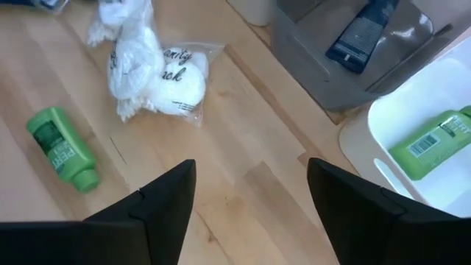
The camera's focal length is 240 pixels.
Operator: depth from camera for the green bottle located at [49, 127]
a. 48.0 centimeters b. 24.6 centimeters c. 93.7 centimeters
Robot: b.
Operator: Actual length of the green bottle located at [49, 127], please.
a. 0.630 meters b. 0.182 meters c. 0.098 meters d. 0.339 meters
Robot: c.
